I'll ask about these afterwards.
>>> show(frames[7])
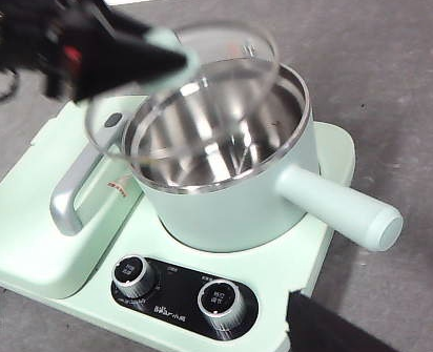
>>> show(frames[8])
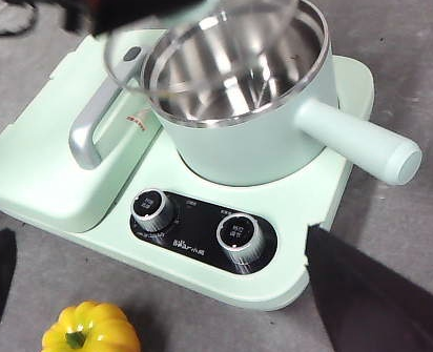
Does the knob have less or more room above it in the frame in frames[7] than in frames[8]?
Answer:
More
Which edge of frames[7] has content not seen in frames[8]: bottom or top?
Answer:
Top
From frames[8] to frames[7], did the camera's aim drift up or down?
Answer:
Up
